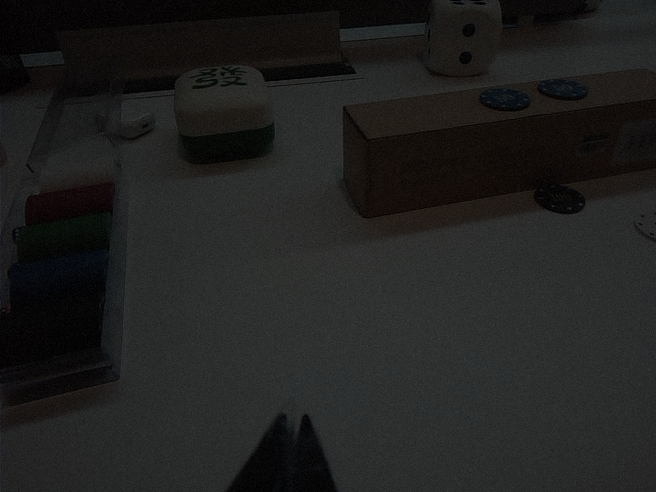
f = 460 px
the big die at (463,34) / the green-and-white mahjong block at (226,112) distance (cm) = 32.4
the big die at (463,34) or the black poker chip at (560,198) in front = black poker chip
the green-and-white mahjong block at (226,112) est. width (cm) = 8.5
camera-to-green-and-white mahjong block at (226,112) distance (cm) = 40.8
